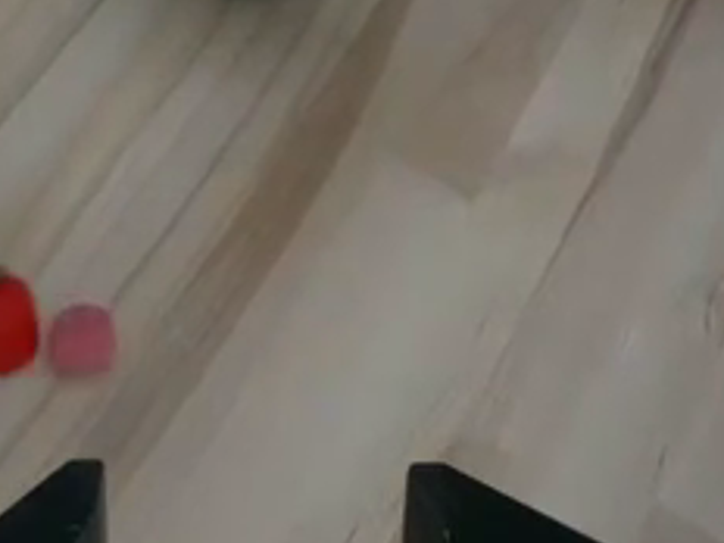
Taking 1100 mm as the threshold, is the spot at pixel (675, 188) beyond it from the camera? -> no
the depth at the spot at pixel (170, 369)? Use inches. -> 17.4 in, roughly.
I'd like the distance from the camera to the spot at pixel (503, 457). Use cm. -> Around 47.1 cm.
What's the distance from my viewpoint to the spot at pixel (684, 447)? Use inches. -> Depth: 19.6 in.
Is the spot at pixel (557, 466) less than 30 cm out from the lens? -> no
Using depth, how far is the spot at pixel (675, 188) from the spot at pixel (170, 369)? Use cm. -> ~27.7 cm
